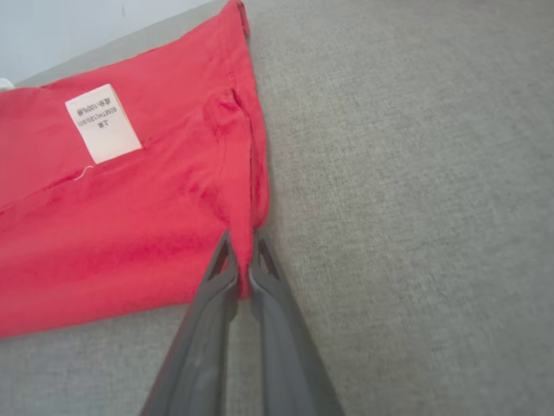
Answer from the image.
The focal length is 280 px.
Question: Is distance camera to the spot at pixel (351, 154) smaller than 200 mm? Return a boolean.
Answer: true

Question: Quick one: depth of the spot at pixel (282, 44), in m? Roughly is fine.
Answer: 0.21

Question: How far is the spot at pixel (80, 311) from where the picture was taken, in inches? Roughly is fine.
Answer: 5

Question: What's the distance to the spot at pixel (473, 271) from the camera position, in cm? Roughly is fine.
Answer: 10

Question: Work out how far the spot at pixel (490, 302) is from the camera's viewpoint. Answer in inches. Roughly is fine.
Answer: 4

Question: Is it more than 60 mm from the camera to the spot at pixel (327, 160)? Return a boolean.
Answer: true

